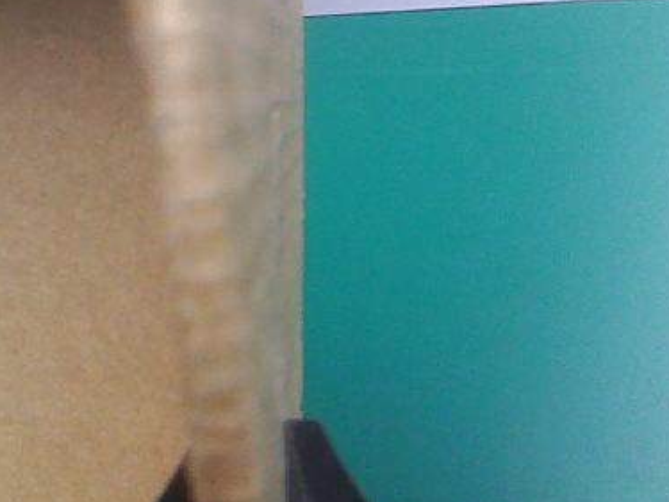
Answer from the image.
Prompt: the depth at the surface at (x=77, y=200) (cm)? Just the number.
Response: 18.3

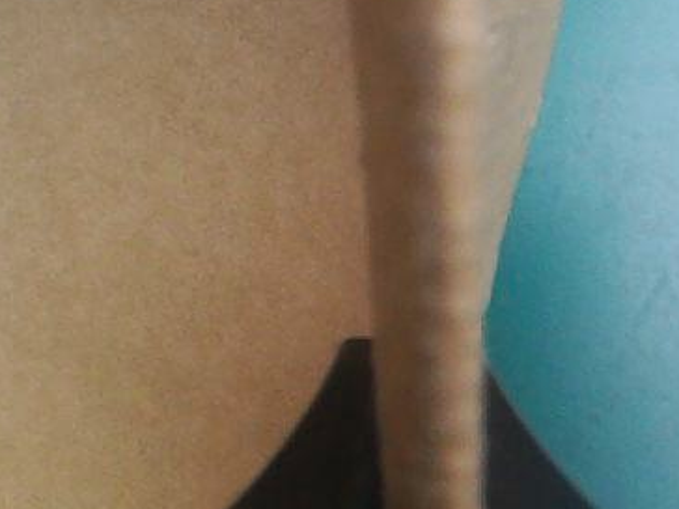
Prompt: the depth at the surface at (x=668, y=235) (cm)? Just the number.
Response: 28.9

